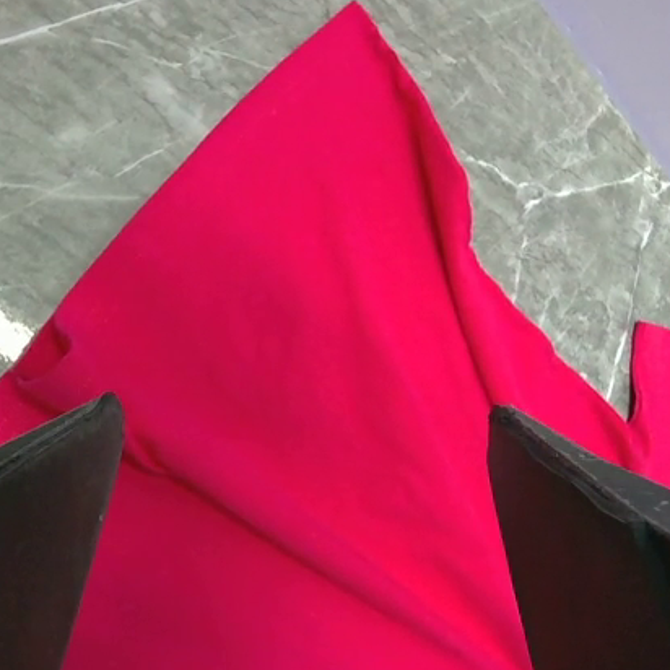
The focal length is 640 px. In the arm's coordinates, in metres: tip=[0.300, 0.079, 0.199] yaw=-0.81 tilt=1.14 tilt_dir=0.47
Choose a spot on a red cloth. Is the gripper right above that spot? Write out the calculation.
Red cloth: pixel (306, 343)
Spot straight below the gripper: (114, 433)
Offset right in the image ≈ 0.103 m
Offset up in the image ≈ 0.053 m
Image right, in the arm's axes = (cos(yaw), sin(yaw)) = (cos(-0.81), sin(-0.81)) = (0.689, -0.724)
Image up, in the arm's axes = (-sin(yaw), cos(yaw)) = (0.724, 0.689)
Move = offset right × image right + offset up × image up = 0.103 × (0.689, -0.724) + 0.053 × (0.724, 0.689) = (0.109, -0.038) m
Goal = tip + move = (0.300, 0.079) + (0.109, -0.038) = (0.409, 0.041) m
Distance to move = √(0.109² + (-0.038)²) = 0.115 m
Lined up (within 0.02 m)? 0.115 ≥ 0.02, so no
